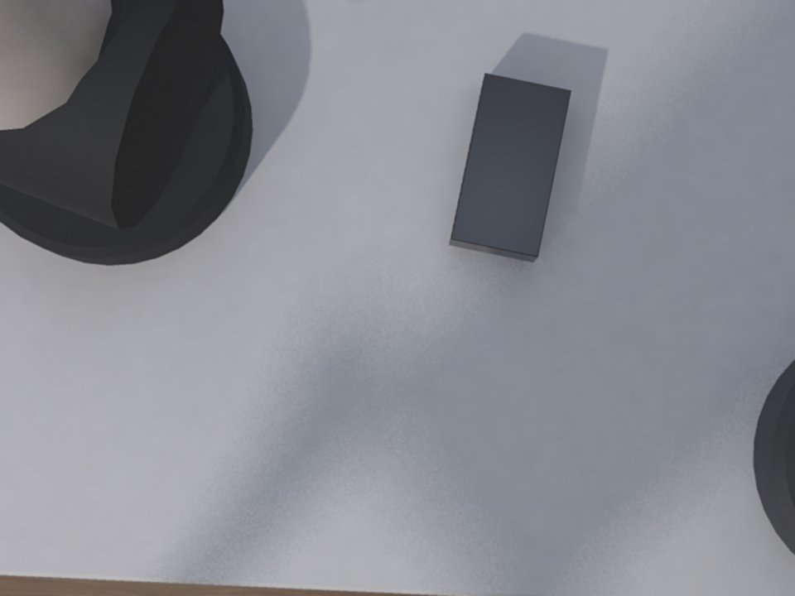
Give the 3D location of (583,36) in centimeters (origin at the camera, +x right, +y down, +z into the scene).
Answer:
(8.0, -11.3, 54.6)

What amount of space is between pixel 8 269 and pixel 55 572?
5.07 inches

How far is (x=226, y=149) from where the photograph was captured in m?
0.507

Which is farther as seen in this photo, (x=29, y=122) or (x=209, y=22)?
(x=209, y=22)

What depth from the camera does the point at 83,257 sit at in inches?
19.98

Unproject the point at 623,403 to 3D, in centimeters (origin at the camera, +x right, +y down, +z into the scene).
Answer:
(9.5, 4.4, 53.3)

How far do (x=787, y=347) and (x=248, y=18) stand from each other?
268 mm

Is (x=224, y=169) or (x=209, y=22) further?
(x=224, y=169)

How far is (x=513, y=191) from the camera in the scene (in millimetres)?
520

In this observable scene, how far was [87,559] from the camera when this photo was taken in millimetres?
529

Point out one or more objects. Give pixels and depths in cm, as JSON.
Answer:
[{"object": "block", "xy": [510, 167], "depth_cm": 52.1}]

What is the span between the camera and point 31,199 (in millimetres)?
505

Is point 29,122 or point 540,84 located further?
point 540,84

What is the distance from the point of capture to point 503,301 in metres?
0.537

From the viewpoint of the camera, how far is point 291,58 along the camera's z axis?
21.48 inches

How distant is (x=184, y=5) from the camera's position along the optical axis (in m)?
0.393

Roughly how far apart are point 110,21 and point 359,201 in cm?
18.1

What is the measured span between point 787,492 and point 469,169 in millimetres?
180
